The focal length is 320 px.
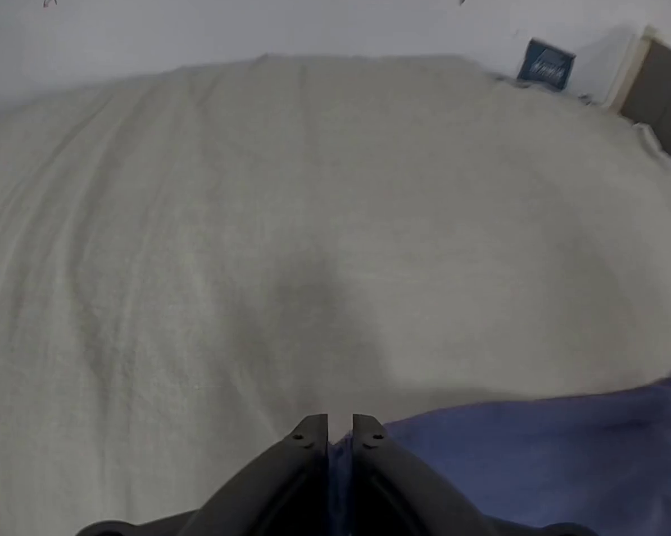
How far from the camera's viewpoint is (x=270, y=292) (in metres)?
0.216

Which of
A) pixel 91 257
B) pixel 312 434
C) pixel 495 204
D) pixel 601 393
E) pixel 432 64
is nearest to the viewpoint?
pixel 312 434

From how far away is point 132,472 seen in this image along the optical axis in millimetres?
136

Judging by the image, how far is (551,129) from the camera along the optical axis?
17.20 inches

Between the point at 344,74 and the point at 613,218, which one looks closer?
the point at 613,218

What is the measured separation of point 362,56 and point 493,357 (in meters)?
0.676

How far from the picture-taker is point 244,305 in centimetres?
20.8

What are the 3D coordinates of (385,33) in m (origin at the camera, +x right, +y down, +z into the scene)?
(0.114, -0.551, 0.610)

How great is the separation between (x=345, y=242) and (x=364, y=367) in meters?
0.101

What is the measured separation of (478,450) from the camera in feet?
0.506

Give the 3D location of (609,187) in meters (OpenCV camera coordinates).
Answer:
(0.401, -0.124, 0.344)

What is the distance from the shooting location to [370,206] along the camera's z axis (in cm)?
27.5

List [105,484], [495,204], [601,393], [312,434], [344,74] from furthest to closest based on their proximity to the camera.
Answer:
[344,74]
[495,204]
[601,393]
[105,484]
[312,434]

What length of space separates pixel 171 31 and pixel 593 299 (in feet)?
2.949

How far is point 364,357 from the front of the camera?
0.633ft

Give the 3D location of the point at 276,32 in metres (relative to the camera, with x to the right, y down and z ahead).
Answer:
(-0.135, -0.536, 0.590)

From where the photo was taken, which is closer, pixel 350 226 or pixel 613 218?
pixel 350 226

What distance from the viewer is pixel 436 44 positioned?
63.0 centimetres

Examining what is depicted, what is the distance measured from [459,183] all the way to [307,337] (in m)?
0.224

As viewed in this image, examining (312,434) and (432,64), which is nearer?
(312,434)

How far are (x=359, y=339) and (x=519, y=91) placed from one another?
68.0 centimetres

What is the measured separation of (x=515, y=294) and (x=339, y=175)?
0.192 metres

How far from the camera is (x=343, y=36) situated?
61.0cm
